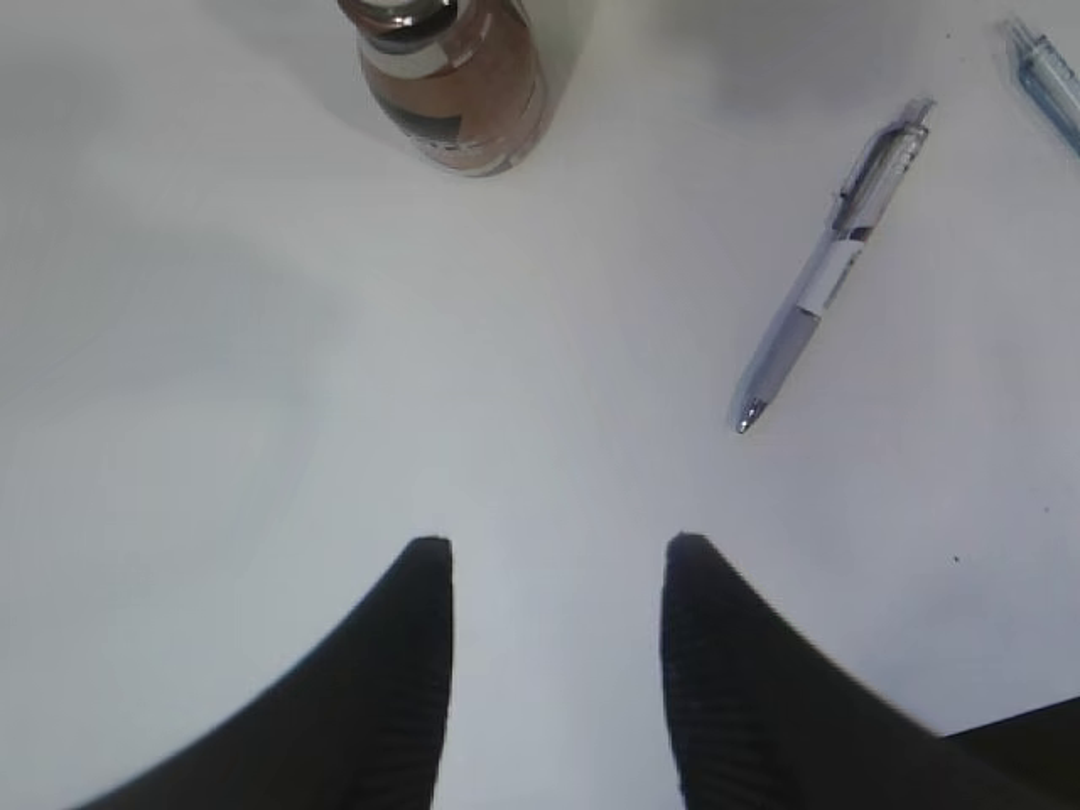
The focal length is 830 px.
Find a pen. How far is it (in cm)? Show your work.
Location: (868, 193)
Edge pixels: (735, 424), (920, 100)
Apparent span = sqrt((920 - 735)^2 + (424 - 100)^2) = 373 px
Physical span: about 14.8 cm
Depth = focal length * physical span / apparent span = 830 * 14.8 / 373 = 32.9 cm
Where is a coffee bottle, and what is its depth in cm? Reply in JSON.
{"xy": [451, 66], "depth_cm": 23.8}
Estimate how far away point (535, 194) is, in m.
0.35
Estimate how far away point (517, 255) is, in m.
0.35
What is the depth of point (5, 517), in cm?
37.5
